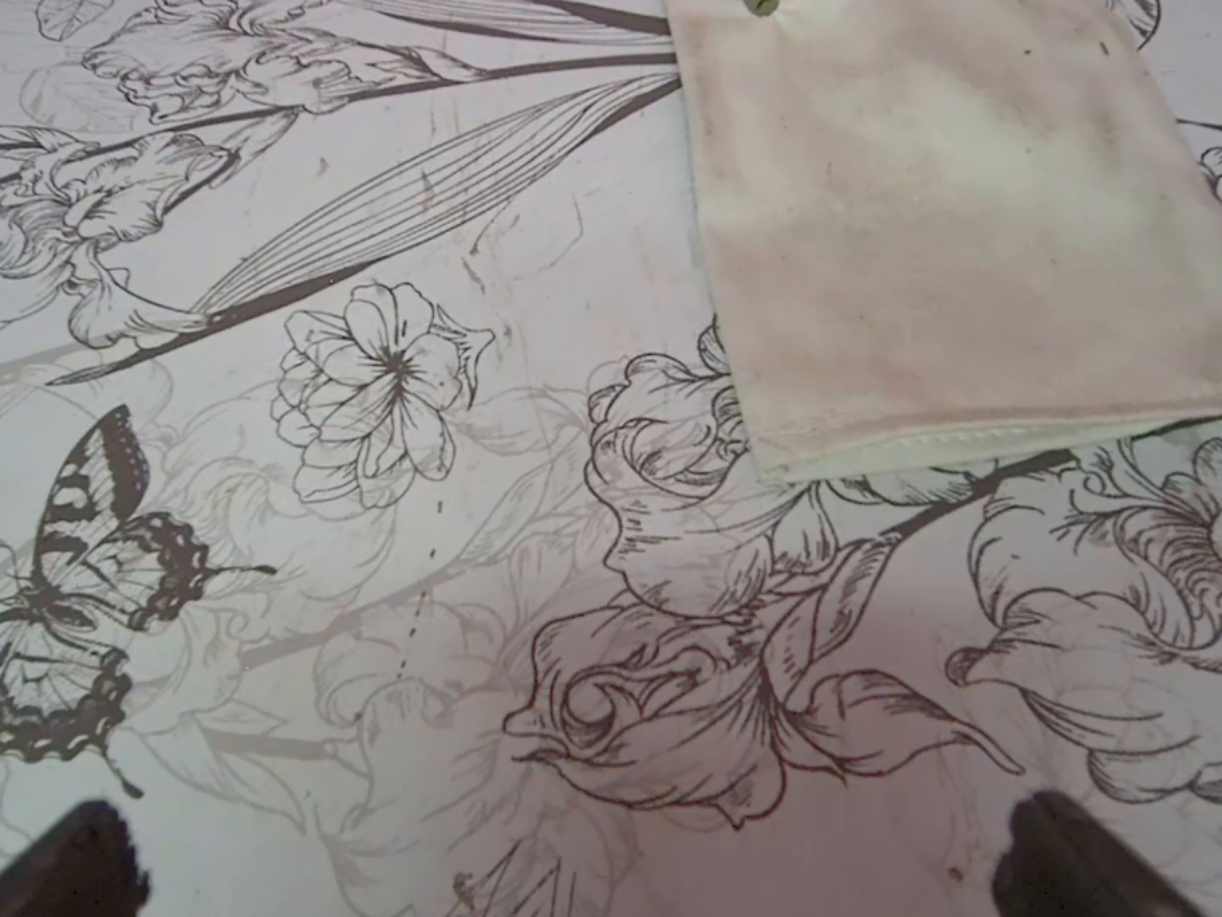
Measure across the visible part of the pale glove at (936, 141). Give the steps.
True span ≈ 13.1 cm
Opposite edges: (692, 185), (1166, 101)
Span in the image = √((1166 - 692)² + (185 - 101)²) = 481 px
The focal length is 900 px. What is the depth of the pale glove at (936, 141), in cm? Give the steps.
Distance = focal length · true span / span in the image = 900 · 13.1 / 481 = 24.5 cm
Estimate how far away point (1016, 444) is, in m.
0.20
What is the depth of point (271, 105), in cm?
29.8
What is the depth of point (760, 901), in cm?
15.6
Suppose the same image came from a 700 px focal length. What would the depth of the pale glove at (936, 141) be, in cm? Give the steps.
Distance = focal length · true span / span in the image = 700 · 13.1 / 481 = 19.1 cm
